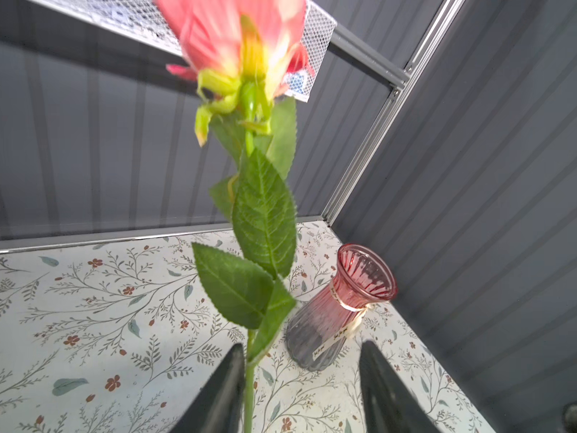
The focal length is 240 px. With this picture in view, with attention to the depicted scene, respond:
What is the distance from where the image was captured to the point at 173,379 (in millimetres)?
353

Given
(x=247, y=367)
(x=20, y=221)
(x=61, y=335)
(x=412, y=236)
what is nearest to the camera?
(x=247, y=367)

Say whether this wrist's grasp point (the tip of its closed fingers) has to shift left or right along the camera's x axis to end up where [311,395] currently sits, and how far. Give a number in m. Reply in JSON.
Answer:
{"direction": "right", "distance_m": 0.035}

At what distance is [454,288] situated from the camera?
1.917 ft

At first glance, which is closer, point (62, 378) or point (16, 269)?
point (62, 378)

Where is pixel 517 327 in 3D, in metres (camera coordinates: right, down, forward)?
(0.494, 0.224, 0.492)

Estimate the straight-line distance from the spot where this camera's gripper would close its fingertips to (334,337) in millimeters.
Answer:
309

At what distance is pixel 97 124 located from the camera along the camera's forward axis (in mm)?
387

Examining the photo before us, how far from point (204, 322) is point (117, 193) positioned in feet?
0.903

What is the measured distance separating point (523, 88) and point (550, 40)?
0.080 m

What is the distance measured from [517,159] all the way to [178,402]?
2.399 feet

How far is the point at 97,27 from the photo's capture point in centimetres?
32.2

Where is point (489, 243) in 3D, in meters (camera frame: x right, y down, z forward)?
(0.458, 0.058, 0.523)

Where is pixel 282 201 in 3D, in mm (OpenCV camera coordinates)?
(-2, -7, 116)

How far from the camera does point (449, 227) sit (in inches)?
23.09

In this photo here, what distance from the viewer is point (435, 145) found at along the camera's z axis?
0.602 meters

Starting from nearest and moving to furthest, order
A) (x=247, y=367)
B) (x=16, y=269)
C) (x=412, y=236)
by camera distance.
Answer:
(x=247, y=367) → (x=16, y=269) → (x=412, y=236)

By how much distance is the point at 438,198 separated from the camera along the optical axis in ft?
1.981

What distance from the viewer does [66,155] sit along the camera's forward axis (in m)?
0.394

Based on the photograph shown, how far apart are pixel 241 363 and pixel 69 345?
38.8 cm

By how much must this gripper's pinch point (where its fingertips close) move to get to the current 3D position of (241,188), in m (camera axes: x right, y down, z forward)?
(-0.027, -0.064, 0.025)

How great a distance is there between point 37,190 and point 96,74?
201 millimetres

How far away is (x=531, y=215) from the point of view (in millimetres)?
466

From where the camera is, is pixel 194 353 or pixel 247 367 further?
pixel 194 353

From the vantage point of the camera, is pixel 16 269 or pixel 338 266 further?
pixel 16 269

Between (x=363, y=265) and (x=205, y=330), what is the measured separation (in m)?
0.283

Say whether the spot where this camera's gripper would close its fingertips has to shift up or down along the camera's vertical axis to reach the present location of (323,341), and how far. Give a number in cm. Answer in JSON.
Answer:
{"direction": "down", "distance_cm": 13.3}
